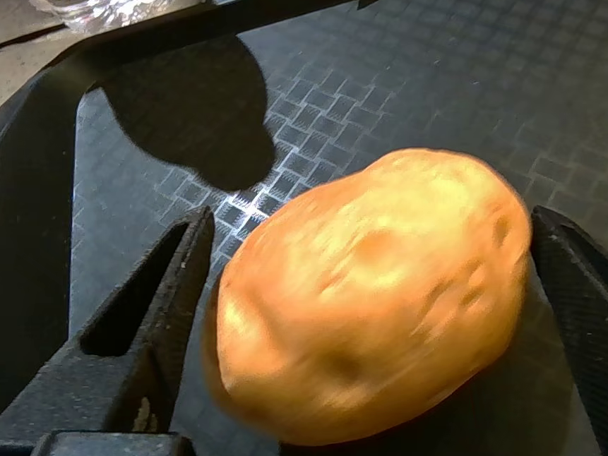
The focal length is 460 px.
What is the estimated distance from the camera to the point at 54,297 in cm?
18.0

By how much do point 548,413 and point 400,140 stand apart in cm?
11.0

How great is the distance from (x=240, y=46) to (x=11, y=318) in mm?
153

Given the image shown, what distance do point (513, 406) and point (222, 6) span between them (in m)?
0.213

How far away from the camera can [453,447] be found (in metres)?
0.128

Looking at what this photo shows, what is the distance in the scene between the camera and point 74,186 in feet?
0.689

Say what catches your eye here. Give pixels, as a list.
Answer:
- black textured tray (587, 83)
- tan potato (376, 288)

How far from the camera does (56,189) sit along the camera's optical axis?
7.95 inches

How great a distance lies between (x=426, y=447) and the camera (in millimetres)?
129

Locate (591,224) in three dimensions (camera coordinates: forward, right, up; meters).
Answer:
(0.152, 0.101, 0.001)

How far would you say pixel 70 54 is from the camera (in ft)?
0.767

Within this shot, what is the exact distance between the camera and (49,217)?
19.3cm

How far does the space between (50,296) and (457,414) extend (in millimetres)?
151

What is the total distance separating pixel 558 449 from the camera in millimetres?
121

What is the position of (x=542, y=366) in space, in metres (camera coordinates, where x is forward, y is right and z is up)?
(0.131, 0.071, -0.041)
